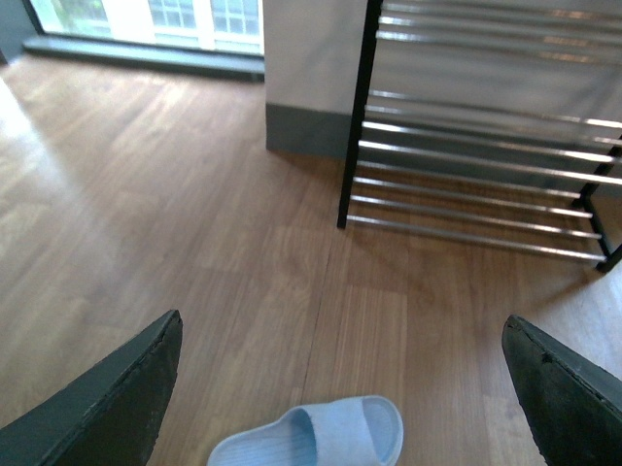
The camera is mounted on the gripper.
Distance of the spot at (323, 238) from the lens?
724 mm
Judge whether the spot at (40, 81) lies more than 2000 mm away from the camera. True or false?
False
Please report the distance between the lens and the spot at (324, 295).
637 mm
